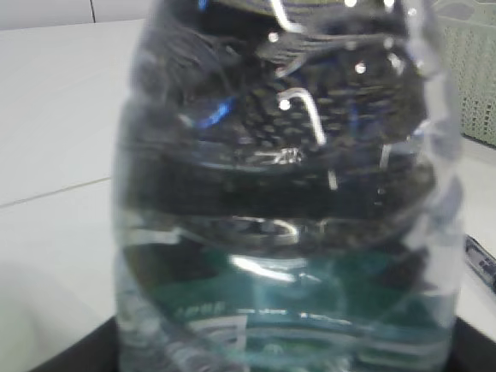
Self-check: in my camera frame, up or down to aim at the basket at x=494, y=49? Up
Should the end effector go left or right so it's aligned with the basket? Right
To center the gripper on the pen, go left or right? Right
